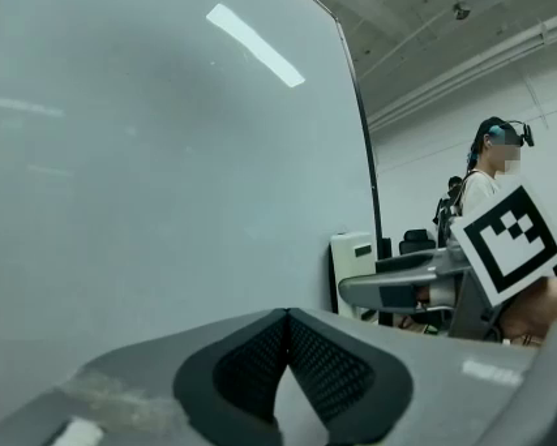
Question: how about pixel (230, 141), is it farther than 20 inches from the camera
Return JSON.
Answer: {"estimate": false}

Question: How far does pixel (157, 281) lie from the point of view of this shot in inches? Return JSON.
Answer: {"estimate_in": 5.6}

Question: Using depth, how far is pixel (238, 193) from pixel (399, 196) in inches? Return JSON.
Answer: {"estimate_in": 132.7}

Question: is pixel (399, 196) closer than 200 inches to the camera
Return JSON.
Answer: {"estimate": true}

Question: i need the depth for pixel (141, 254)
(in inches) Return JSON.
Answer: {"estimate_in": 5.3}

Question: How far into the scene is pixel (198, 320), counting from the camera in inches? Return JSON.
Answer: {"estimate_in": 6.3}

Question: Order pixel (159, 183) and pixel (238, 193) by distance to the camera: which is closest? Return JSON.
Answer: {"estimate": "pixel (159, 183)"}

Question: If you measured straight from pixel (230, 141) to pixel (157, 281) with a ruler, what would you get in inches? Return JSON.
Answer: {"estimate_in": 5.8}

